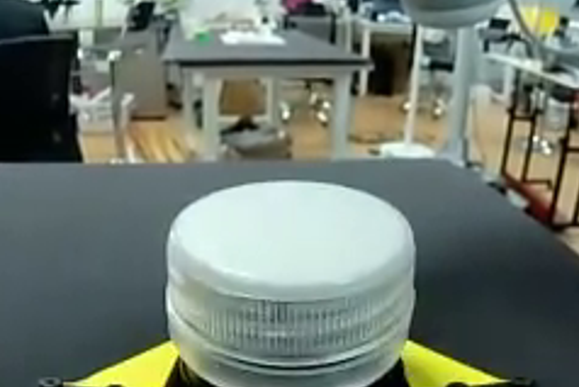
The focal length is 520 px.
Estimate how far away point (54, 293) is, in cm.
39.3
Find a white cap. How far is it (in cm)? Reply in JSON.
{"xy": [288, 271], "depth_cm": 8.0}
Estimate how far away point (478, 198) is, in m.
0.645
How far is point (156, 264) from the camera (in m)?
0.456
